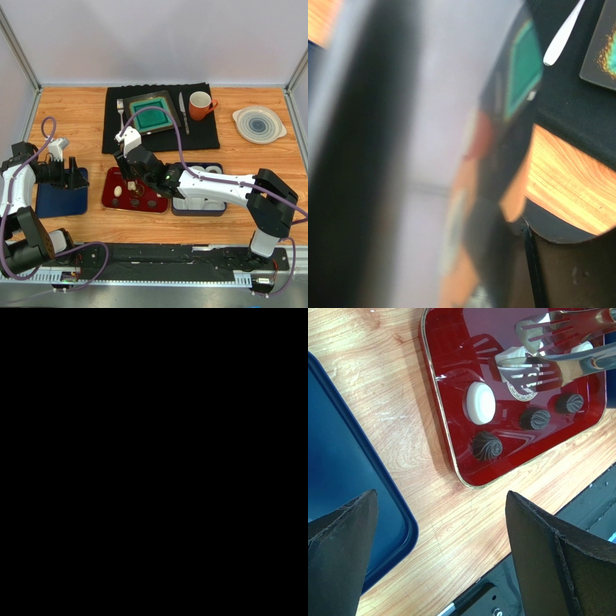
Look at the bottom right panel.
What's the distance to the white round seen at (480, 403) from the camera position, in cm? 25.3 cm.
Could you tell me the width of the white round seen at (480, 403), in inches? 1.1 in.
